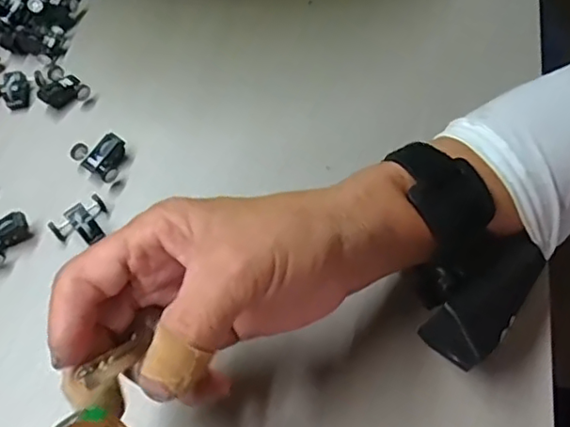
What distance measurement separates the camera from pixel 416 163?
275 mm

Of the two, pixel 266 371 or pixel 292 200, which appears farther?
pixel 266 371

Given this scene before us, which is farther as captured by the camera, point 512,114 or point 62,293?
point 512,114

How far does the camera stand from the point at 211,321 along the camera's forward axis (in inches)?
8.59

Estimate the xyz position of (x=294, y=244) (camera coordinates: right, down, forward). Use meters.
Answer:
(0.004, 0.011, 0.229)

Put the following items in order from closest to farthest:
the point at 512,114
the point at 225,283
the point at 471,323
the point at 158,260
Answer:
the point at 225,283 < the point at 158,260 < the point at 471,323 < the point at 512,114

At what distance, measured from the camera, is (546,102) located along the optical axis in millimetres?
293

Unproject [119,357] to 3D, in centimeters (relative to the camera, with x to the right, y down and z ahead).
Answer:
(-6.2, 5.4, 23.7)

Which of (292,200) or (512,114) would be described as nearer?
(292,200)

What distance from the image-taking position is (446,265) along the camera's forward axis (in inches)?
10.89

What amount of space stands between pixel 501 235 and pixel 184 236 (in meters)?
0.155

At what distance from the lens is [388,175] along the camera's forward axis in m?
0.267

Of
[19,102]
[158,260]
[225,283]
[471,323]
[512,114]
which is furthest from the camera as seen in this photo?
[19,102]

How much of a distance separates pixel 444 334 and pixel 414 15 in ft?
0.968

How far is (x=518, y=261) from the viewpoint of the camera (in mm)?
298

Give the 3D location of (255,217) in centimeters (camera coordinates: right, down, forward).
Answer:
(-1.1, 0.1, 23.5)

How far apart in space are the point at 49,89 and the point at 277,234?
0.785 ft

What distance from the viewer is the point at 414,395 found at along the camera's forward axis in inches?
11.43

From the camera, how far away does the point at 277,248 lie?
8.90 inches

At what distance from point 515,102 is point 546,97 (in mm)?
15

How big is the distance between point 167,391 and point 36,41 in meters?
0.298

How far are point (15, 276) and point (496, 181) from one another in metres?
0.259

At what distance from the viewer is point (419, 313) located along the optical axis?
11.86 inches
